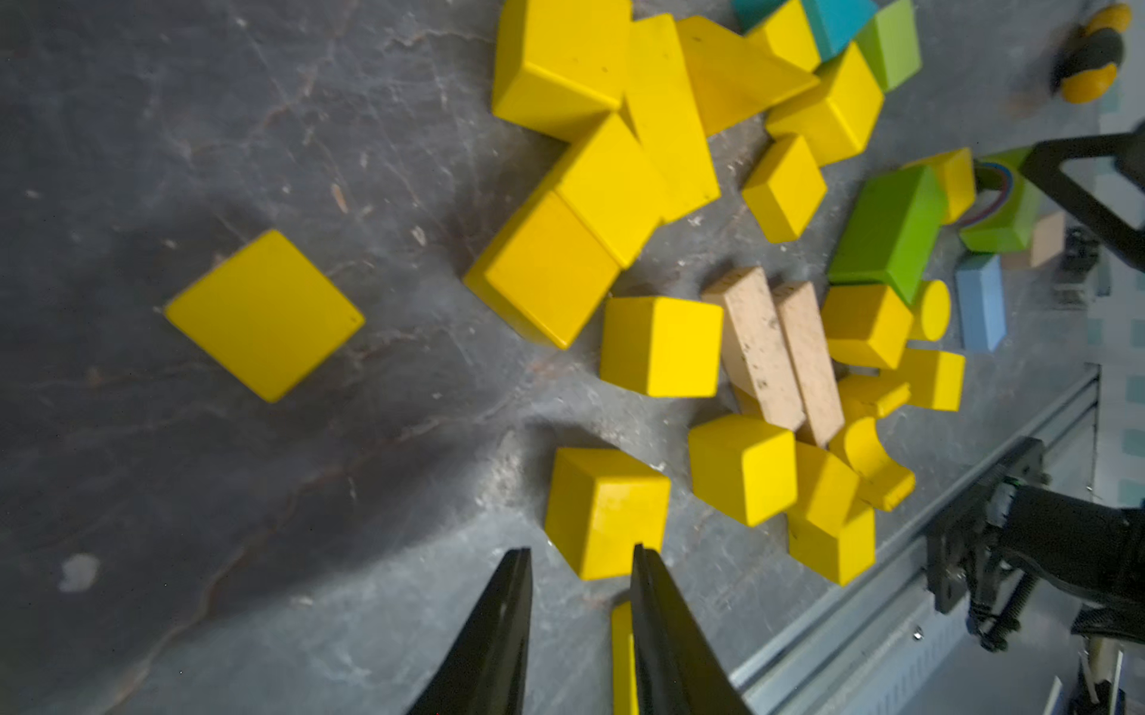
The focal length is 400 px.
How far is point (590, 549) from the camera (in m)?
0.118
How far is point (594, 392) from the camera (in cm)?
14.8
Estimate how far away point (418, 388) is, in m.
0.120
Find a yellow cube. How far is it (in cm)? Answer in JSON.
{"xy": [606, 510], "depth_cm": 11.9}
